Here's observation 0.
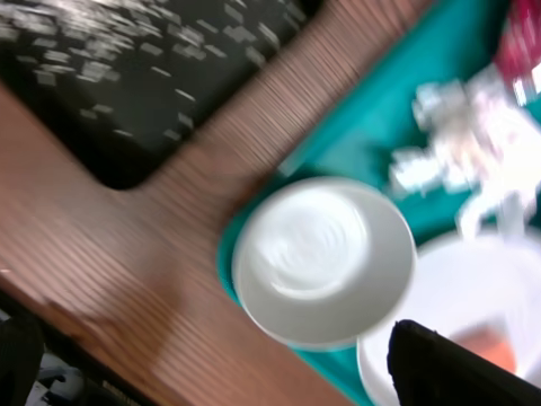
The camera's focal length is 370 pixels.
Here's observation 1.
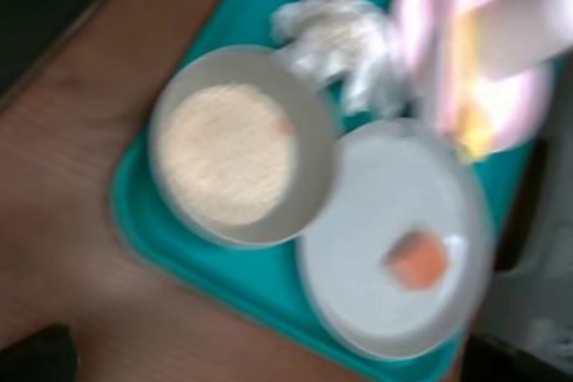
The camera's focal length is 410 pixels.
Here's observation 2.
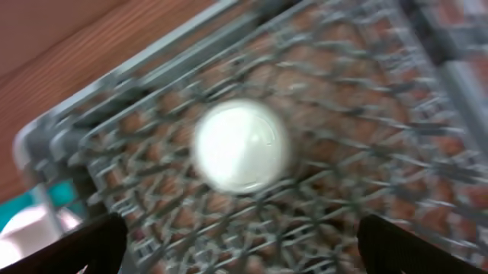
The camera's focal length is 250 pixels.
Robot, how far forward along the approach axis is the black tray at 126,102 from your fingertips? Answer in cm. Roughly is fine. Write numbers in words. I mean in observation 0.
nineteen centimetres
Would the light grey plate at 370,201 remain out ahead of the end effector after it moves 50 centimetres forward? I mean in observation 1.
nope
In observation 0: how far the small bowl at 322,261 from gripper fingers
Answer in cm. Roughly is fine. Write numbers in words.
twenty centimetres
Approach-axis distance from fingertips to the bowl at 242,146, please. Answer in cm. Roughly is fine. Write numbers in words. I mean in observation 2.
fifteen centimetres
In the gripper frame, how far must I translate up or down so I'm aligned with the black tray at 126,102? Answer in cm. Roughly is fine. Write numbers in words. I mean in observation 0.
two centimetres up
